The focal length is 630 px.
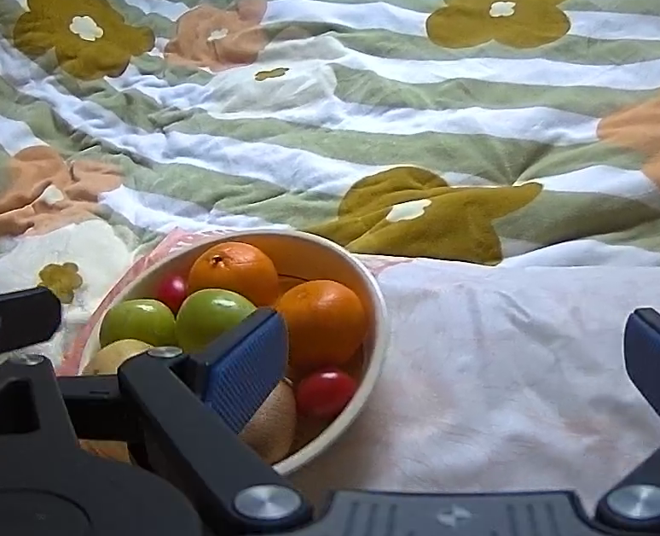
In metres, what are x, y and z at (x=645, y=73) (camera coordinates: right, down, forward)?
(0.473, -0.287, 0.840)

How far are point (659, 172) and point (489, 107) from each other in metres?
0.28

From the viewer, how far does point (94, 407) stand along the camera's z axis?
9.2 cm

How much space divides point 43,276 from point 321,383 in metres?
0.59

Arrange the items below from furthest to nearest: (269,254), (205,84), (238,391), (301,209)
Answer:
(205,84) → (301,209) → (269,254) → (238,391)

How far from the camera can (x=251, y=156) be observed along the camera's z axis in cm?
93.3

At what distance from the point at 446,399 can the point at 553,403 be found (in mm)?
60

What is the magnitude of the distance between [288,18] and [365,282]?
0.94 metres

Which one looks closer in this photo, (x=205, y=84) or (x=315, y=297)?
(x=315, y=297)

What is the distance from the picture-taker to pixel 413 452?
1.093 ft

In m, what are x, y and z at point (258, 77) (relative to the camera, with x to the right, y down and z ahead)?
(-0.133, -0.333, 1.093)

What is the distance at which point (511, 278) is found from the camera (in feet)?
1.36

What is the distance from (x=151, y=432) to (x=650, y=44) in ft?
3.40

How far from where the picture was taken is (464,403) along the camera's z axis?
0.35m

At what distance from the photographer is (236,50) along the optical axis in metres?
1.19

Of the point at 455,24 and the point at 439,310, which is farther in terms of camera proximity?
the point at 455,24

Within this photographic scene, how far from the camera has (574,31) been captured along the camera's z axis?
949 millimetres

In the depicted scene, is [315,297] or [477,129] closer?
[315,297]

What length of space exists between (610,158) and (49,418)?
778 mm

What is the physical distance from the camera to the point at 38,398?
0.273 feet

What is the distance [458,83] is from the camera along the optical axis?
0.94 meters

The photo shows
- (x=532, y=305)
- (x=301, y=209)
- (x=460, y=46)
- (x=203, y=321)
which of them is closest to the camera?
(x=203, y=321)

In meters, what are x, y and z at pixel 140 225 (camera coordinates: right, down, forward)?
(-0.275, -0.054, 0.890)
